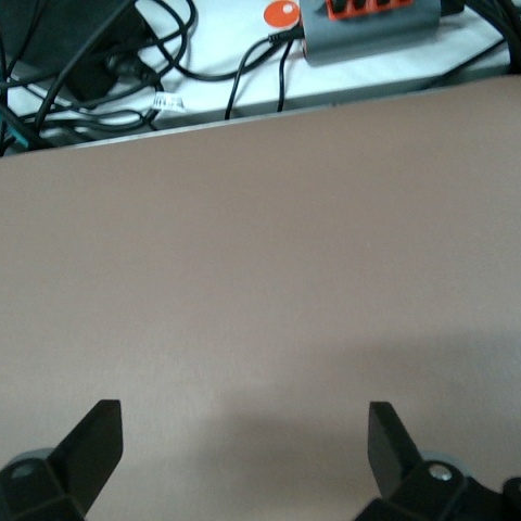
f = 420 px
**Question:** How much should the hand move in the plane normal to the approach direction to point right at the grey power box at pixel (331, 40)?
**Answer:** Shift 5.2 centimeters to the right and 20.7 centimeters up.

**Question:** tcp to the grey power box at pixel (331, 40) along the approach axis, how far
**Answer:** Approx. 14.7 centimeters.

